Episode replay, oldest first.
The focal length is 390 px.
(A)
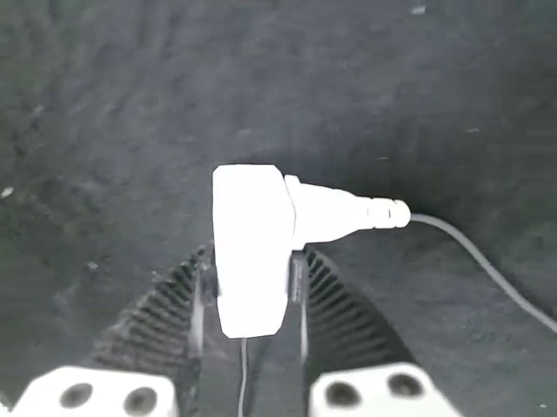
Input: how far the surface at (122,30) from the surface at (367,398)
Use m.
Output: 0.099 metres
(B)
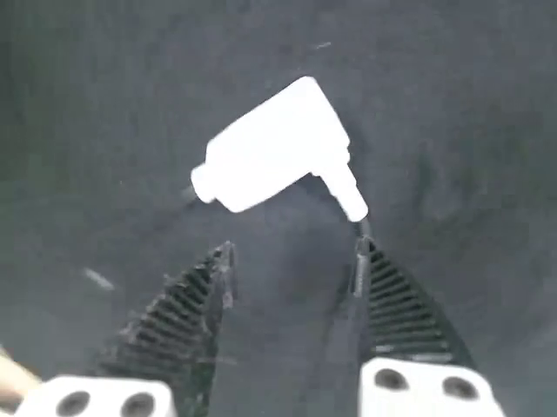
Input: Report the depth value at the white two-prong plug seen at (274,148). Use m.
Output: 0.140 metres
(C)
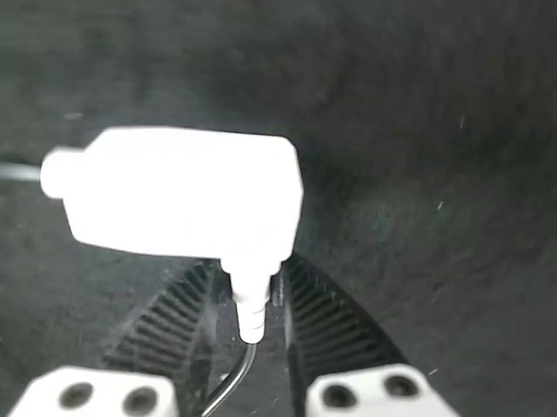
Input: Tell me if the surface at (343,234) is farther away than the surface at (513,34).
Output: yep
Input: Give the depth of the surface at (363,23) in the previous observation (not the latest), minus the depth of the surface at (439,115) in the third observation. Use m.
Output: 0.023 metres
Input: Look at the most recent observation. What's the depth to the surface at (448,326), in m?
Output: 0.170 metres
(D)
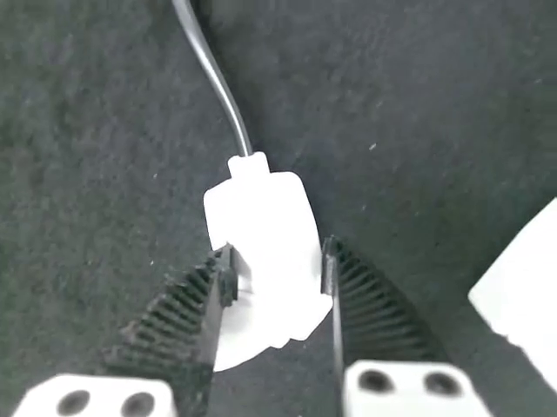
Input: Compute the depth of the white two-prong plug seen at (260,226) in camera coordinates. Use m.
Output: 0.121 metres
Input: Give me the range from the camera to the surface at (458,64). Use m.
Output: 0.119 metres
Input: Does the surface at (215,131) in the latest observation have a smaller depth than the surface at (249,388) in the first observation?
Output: yep
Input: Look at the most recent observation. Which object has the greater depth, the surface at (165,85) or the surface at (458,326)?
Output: the surface at (458,326)
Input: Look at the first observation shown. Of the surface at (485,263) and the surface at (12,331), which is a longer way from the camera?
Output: the surface at (12,331)
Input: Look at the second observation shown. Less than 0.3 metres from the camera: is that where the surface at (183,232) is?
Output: yep
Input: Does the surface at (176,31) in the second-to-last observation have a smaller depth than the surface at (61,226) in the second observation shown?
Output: yep
